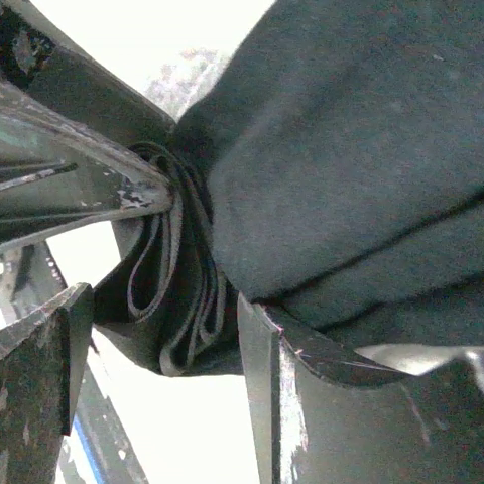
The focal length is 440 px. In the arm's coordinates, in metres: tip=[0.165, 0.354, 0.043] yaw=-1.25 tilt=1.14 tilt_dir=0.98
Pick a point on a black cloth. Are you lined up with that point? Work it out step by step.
Black cloth: at (390, 136)
Spot straight below the gripper: (188, 291)
Gap right in the image ≈ 0.071 m
Gap up in the image ≈ 0.045 m
Image right, in the arm's axes = (cos(yaw), sin(yaw)) = (cos(-1.25), sin(-1.25)) = (0.315, -0.949)
Image up, in the arm's axes = (-sin(yaw), cos(yaw)) = (0.949, 0.315)
Move = gap right × image right + gap up × image up = 0.071 × (0.315, -0.949) + 0.045 × (0.949, 0.315) = (0.065, -0.053) m
Target = tip + move = (0.165, 0.354) + (0.065, -0.053) = (0.230, 0.301) m
Length of the move = √(0.065² + (-0.053)²) = 0.084 m
Lined up (within 0.02 m)? 0.084 ≥ 0.02, so no
